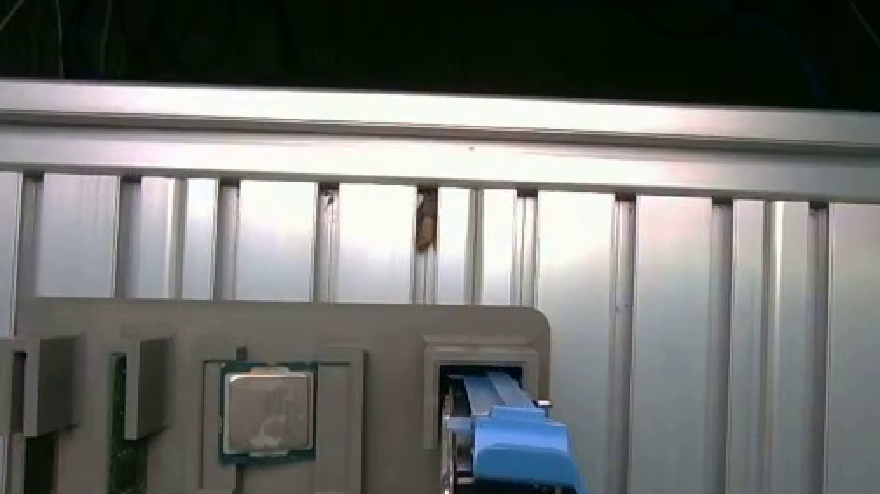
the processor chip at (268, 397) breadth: 3 cm
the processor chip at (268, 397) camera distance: 26 cm
